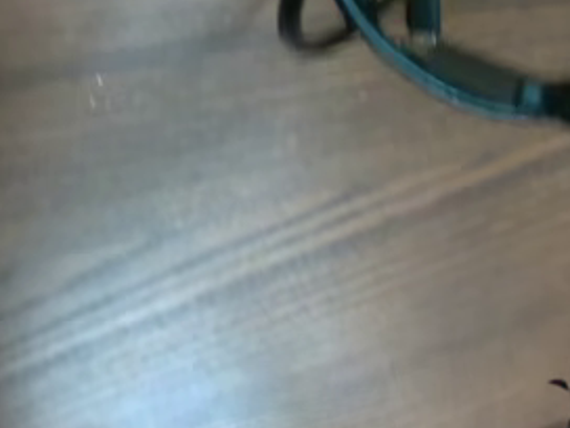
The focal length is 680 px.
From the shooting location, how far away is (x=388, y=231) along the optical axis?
0.372 meters

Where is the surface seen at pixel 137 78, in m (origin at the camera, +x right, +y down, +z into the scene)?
(-0.068, -0.062, 0.306)

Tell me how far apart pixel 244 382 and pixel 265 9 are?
7.85 inches

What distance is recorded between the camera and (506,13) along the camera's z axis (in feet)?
1.135

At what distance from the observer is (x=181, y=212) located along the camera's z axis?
33.5 centimetres

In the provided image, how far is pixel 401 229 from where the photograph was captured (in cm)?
37.4

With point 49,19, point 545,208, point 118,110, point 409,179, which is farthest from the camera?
point 545,208

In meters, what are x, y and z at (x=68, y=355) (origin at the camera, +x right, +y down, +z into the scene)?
(-0.109, 0.071, 0.345)

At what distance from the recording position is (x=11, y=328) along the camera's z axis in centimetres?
33.1

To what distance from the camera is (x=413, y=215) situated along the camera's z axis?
372mm

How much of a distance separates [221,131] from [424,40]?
0.364ft

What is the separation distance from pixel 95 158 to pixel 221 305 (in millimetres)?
102

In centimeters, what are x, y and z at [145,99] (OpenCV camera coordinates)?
(-6.5, -5.3, 31.1)

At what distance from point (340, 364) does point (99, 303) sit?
14.0 centimetres

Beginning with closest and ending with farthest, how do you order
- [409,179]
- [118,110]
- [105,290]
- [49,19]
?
[49,19], [118,110], [105,290], [409,179]

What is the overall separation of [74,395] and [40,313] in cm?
5.0

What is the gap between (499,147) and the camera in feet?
1.222

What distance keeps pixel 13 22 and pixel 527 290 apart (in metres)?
0.317

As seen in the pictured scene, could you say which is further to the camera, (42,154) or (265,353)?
(265,353)

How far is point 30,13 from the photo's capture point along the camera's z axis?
0.932 feet

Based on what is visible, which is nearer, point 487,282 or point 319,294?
point 319,294

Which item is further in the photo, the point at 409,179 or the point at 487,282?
the point at 487,282

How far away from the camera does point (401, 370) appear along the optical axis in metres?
0.407
